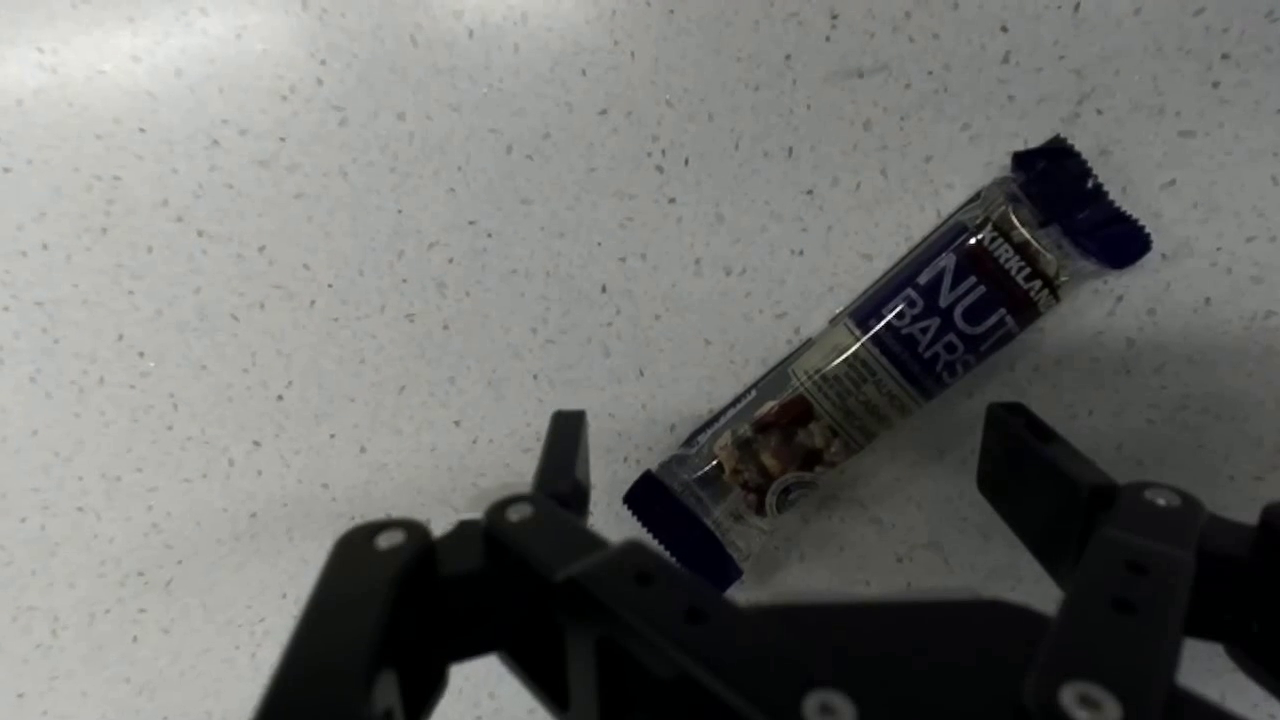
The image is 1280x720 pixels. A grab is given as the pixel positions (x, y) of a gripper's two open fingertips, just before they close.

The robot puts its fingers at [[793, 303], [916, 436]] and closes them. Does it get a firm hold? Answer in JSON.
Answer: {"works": true}

